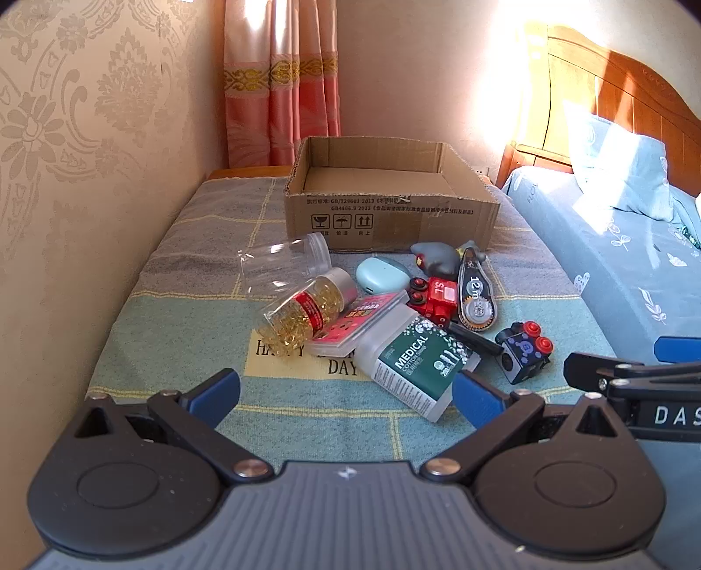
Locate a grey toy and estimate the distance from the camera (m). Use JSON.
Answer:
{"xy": [438, 257], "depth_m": 0.331}

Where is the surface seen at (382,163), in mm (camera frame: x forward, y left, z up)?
(557, -65, 238)

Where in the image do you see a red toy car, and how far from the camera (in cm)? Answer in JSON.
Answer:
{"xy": [436, 298], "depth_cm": 30.3}

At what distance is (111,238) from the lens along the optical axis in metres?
0.31

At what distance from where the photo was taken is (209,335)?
297mm

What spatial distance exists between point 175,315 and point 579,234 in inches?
36.39

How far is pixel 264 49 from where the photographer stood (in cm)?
49.3

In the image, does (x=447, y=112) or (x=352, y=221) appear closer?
(x=352, y=221)

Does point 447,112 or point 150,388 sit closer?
point 150,388

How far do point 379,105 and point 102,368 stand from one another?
1197mm

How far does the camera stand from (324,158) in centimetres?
54.6

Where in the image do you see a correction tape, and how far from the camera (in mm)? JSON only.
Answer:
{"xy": [476, 296], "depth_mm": 311}

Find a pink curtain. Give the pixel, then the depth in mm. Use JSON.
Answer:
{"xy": [281, 88], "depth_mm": 559}

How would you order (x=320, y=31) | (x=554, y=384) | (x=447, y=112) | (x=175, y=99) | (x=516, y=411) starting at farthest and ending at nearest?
(x=447, y=112) > (x=320, y=31) > (x=175, y=99) > (x=554, y=384) > (x=516, y=411)

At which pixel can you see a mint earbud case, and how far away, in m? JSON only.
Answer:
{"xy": [381, 274], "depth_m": 0.337}

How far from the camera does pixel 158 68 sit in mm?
330

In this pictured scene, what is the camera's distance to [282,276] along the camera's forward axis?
0.36m

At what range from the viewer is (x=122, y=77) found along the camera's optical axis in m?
0.26

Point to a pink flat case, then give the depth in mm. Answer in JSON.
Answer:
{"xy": [355, 325], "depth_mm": 266}

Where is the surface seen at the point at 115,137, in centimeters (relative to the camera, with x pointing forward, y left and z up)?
(28.0, 27.4, 18.6)

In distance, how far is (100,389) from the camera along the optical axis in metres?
0.24

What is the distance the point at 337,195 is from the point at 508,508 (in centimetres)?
33.2

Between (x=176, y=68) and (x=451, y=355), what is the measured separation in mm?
562
